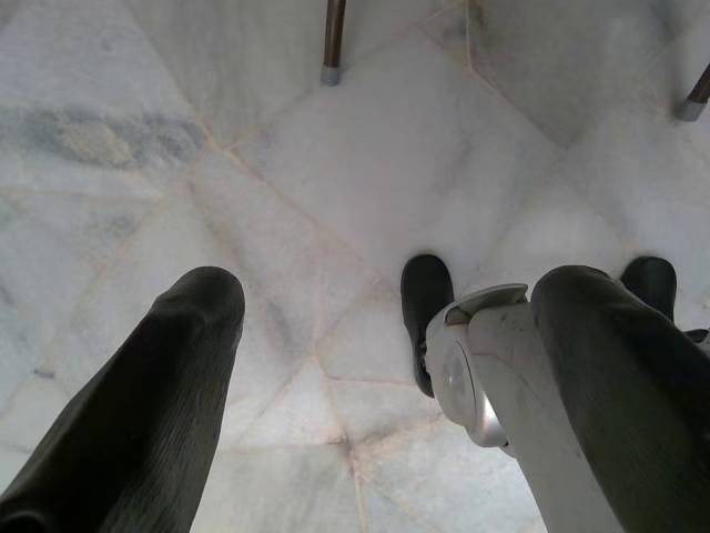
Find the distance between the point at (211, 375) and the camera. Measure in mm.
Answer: 79 millimeters
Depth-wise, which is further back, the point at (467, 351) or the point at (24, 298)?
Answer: the point at (24, 298)
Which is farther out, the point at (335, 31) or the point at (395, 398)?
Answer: the point at (395, 398)
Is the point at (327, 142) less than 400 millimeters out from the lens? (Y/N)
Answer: N
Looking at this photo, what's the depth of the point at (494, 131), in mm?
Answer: 579 millimeters
